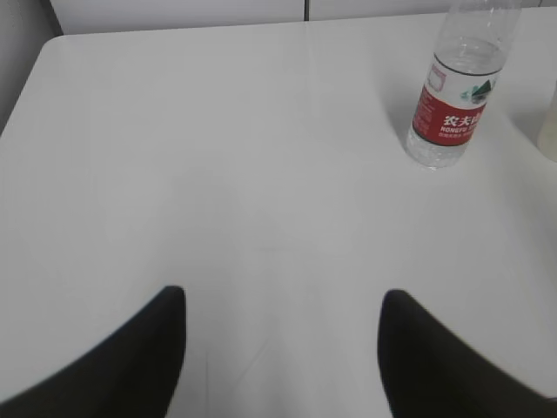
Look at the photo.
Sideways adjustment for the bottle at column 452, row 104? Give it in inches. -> 6.2 to the right
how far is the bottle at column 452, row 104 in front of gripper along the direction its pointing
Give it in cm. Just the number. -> 30.2
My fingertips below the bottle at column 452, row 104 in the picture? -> yes
